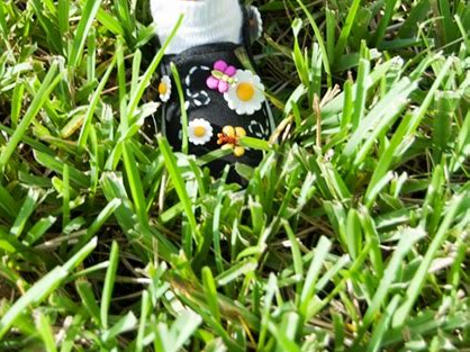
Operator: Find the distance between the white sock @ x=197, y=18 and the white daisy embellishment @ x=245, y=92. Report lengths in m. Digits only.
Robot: 0.055
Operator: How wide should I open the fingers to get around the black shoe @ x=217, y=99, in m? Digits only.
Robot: 0.067
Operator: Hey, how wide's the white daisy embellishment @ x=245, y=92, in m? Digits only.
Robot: 0.024
